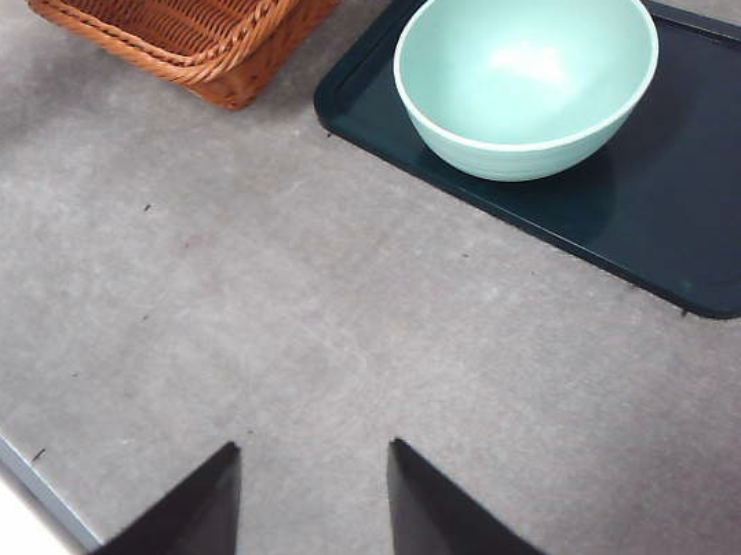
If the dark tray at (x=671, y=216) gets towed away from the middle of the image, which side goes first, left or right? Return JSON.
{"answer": "right"}
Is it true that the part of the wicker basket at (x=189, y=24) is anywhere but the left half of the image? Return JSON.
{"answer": "no"}
